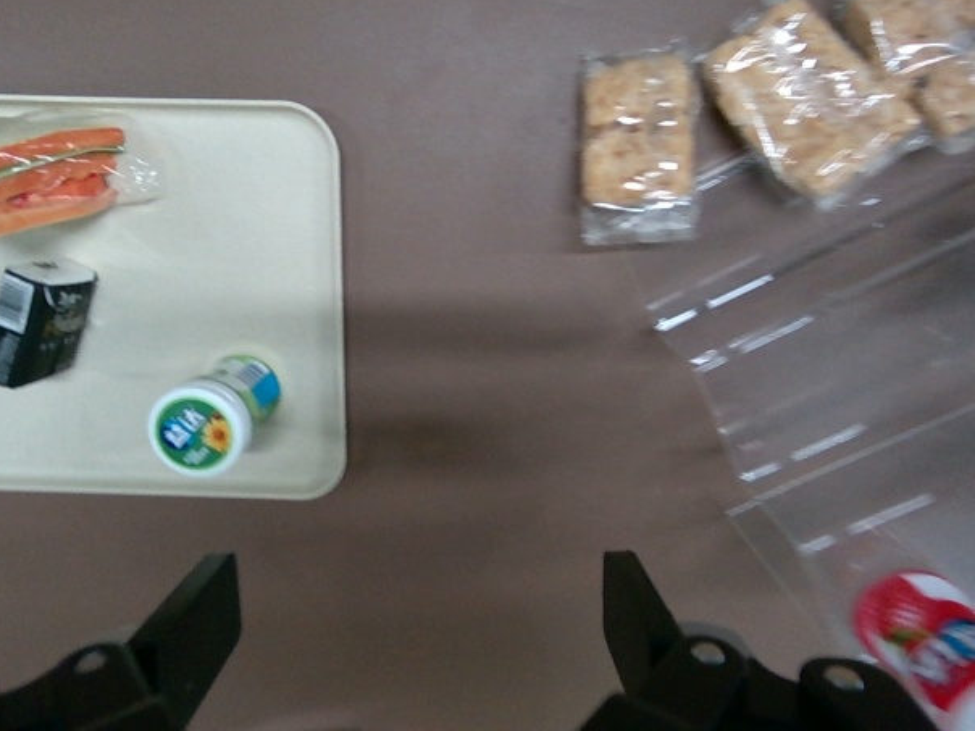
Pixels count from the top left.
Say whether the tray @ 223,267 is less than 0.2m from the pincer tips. no
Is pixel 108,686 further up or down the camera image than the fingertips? down
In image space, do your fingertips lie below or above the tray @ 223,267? below
